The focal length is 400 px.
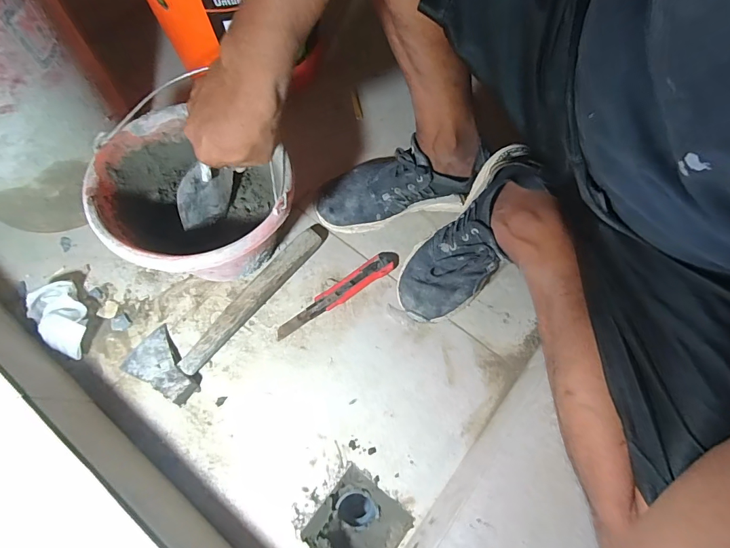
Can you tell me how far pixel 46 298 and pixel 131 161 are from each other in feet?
0.781

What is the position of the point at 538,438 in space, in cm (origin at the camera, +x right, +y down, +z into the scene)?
(18.5, 17.5, 42.3)

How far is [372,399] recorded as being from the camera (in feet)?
1.798

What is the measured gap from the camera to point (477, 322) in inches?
23.25

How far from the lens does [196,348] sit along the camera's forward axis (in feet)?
1.808

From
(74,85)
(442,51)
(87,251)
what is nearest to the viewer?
(442,51)

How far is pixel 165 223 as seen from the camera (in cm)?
55.5

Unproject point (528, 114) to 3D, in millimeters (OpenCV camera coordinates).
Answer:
(191, -186, 464)

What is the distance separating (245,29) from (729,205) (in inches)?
13.83

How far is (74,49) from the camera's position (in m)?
0.503

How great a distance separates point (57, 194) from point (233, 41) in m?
0.416

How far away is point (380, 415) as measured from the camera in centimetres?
54.1

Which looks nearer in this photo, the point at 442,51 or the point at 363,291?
the point at 442,51

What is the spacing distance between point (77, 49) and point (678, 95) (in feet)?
2.094

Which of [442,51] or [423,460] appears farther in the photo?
[423,460]

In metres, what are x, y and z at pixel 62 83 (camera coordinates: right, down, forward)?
(-0.372, -0.234, 0.487)

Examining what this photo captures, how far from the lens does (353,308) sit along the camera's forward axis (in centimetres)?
59.6

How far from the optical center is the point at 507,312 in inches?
23.46

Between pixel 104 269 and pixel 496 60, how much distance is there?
2.020 ft

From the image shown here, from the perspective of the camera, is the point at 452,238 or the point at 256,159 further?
the point at 452,238

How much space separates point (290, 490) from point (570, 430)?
0.349m

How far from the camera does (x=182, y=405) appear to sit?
54.3 centimetres

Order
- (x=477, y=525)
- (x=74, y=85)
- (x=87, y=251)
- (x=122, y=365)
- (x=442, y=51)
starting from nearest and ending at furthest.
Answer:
(x=477, y=525) < (x=442, y=51) < (x=74, y=85) < (x=122, y=365) < (x=87, y=251)
